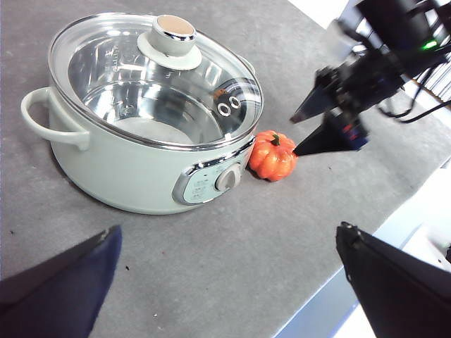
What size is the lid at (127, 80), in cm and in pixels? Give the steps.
Physical size ≈ 24.4 cm
Edges: (52, 77), (259, 86)
Size in the image = sqrt((259 - 52)^2 + (86 - 77)^2) = 207 px
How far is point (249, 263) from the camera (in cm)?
40.6
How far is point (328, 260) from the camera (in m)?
0.45
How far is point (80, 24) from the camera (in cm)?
38.0
